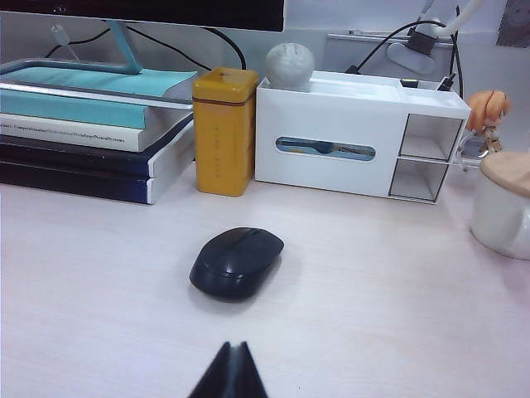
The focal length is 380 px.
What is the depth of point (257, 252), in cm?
32.4
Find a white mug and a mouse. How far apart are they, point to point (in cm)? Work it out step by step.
White mug: at (505, 206), depth ≈ 35.5 cm
Mouse: at (238, 262), depth ≈ 30.7 cm
Difference across the image ≈ 25.1 cm
Depth difference = 35.5 − 30.7 = 4.8 cm
Straight-line distance = √(difference across the image² + depth difference²) = √(25.1² + 4.8²) = 25.6 cm
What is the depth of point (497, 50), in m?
0.516
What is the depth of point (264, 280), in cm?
32.0
